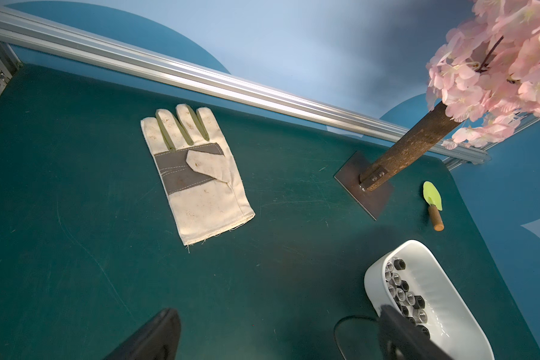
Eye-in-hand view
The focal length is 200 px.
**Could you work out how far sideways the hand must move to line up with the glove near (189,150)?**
0.165m left.

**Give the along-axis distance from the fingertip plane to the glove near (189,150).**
0.300m.

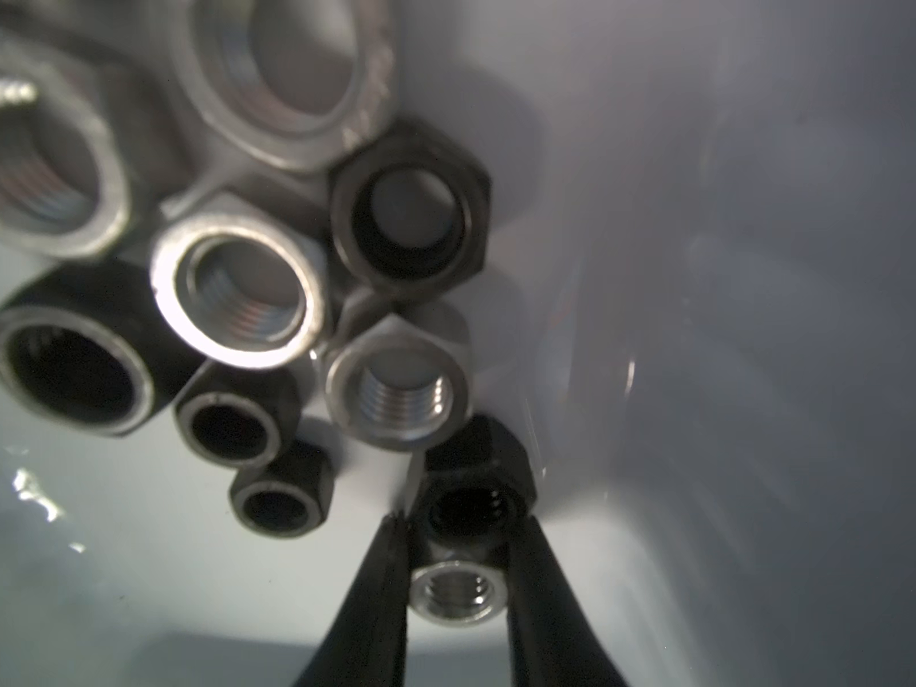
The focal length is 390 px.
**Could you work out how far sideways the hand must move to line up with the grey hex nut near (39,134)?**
0.055m left.

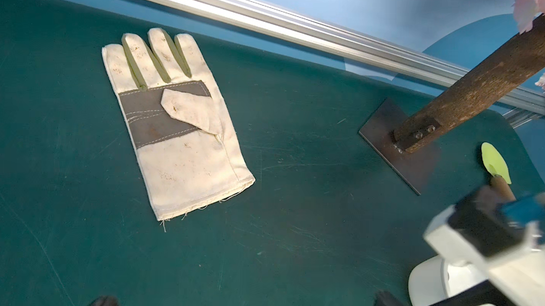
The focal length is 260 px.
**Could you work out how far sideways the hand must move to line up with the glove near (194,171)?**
0.060m left.

